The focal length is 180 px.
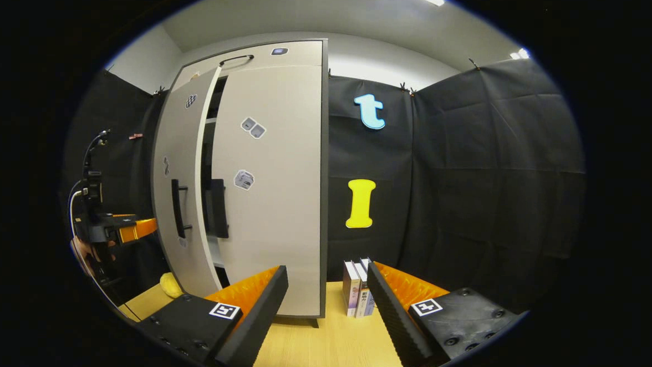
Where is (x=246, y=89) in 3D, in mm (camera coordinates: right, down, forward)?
(-185, -254, 337)

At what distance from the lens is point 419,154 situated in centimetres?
103.4

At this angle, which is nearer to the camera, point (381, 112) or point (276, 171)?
point (276, 171)

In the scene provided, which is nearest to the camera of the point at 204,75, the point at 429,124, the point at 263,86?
the point at 204,75

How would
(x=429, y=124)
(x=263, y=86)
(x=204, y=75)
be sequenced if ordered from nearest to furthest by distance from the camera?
(x=204, y=75) → (x=263, y=86) → (x=429, y=124)

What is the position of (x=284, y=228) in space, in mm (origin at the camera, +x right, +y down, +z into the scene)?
(-91, 112, 369)

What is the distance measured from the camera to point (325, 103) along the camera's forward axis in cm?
37.5

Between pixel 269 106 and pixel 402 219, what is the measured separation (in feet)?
3.596

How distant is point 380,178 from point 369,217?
0.926 feet

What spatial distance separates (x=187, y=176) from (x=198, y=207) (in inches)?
2.63

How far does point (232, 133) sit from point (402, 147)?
1.042 metres

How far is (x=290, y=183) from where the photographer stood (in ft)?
1.206

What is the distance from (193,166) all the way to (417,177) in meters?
1.154

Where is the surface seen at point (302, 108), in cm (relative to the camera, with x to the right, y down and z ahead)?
(-5.1, -19.2, 36.5)

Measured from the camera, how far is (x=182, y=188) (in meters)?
0.235

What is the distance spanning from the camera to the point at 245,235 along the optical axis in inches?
13.90

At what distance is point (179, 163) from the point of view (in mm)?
248

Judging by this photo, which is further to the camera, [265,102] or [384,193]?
[384,193]

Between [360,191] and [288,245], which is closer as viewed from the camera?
[288,245]

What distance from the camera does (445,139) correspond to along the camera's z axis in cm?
83.0

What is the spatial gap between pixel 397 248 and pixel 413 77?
171.0cm

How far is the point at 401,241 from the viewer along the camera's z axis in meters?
1.113

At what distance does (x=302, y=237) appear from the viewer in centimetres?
37.9
